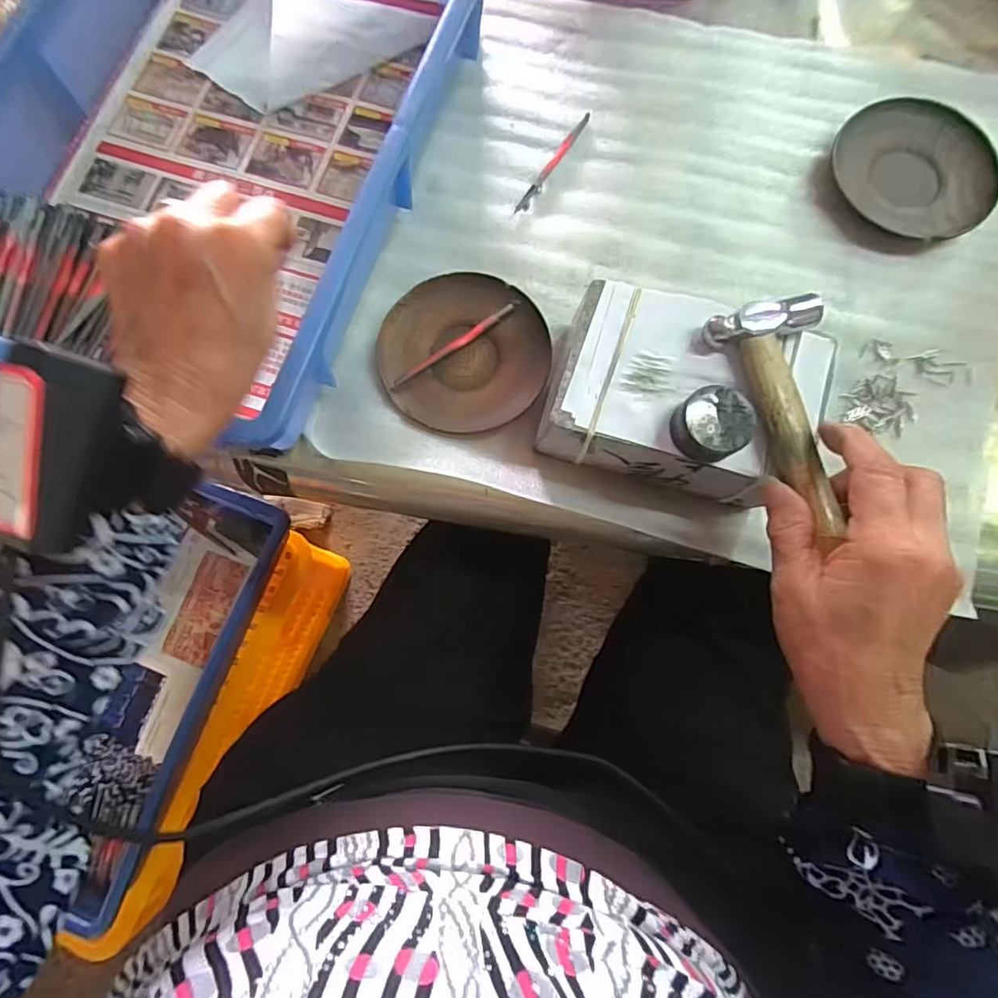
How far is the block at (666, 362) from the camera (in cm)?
33.7
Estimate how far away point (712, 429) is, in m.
0.284
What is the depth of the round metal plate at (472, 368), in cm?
37.3
